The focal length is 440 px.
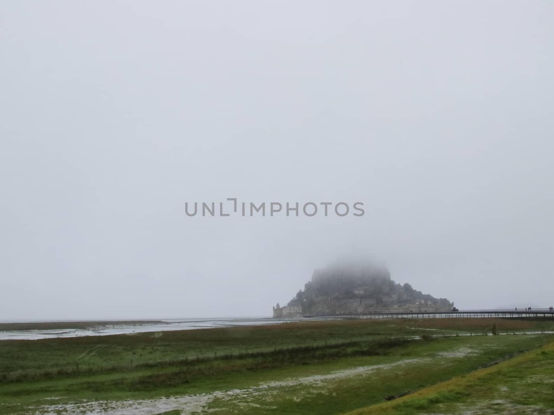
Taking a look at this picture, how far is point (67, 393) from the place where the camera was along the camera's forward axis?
90.1 ft

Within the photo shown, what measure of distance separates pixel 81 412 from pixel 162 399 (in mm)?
4351

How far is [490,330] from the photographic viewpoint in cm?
7109

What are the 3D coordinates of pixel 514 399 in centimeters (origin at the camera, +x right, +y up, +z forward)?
(854, -695, 1602)

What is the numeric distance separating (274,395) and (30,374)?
21.7 meters

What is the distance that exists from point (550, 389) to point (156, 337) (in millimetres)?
68883

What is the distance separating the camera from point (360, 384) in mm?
27097

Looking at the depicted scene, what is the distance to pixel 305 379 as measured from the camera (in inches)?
1167

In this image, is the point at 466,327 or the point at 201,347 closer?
the point at 201,347

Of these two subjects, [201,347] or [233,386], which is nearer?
[233,386]

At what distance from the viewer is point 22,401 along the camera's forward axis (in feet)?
83.0

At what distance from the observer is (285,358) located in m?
40.2

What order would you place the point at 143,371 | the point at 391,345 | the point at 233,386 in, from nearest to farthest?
1. the point at 233,386
2. the point at 143,371
3. the point at 391,345

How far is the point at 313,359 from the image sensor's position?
3939 centimetres

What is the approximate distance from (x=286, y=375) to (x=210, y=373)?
590 cm

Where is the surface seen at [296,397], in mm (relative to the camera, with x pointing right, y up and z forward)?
(1070, -10498, 24360)

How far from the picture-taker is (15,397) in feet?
86.6

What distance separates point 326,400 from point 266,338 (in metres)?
45.1

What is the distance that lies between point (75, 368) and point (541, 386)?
3629cm

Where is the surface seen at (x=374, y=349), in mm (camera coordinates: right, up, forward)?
(10023, -14637, 45668)

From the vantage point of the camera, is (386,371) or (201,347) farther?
(201,347)

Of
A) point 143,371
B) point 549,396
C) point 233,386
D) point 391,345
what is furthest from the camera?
point 391,345

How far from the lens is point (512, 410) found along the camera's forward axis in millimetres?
14639
